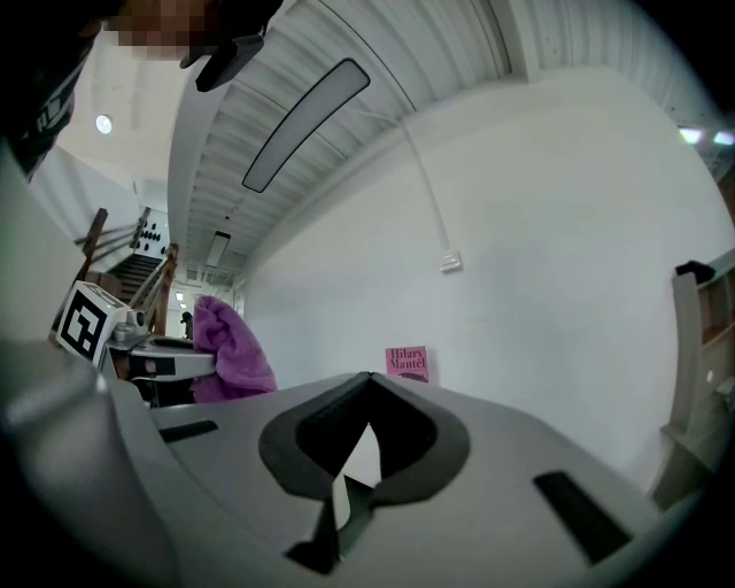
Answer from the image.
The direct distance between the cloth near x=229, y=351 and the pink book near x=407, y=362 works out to 0.60 metres.
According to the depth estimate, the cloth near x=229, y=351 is 0.18 metres from the camera.
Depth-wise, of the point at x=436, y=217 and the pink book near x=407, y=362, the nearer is the pink book near x=407, y=362.
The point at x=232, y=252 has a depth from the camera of 2.66 metres.
